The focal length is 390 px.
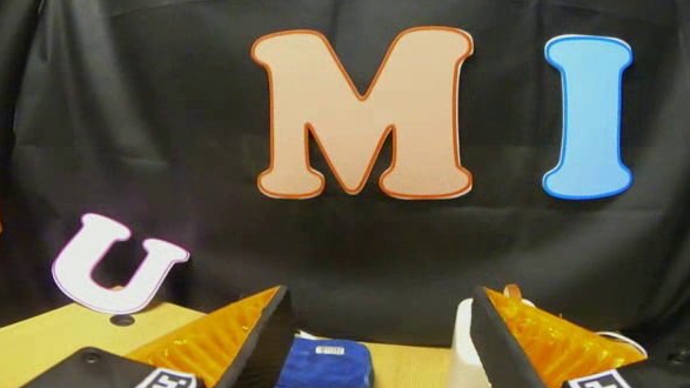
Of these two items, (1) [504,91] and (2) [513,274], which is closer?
(1) [504,91]

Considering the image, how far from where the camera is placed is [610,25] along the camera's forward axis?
0.485 metres

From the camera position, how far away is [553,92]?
0.540 metres

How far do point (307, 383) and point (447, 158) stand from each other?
47.5 cm

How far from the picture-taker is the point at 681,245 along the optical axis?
486 mm

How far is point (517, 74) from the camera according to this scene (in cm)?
55.0

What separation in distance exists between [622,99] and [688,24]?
263 millimetres

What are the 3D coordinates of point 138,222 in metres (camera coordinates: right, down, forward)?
(-0.475, 0.095, 0.778)

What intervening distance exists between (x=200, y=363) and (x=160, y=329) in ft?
2.282

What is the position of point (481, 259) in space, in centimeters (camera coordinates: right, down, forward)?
(23.7, 13.9, 63.6)

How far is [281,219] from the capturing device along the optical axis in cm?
71.5

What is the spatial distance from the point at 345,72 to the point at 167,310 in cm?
67.1

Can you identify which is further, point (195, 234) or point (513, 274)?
point (195, 234)

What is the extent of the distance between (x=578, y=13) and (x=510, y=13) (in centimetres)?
13.3

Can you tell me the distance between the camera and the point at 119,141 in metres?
0.745

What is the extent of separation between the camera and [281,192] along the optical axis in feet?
2.247

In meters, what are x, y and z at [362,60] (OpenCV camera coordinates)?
(0.027, -0.254, 0.601)

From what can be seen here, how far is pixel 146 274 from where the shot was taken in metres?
0.739

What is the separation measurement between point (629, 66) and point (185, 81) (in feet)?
2.764

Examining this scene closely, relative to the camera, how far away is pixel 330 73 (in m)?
0.610

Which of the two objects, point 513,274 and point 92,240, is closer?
point 513,274
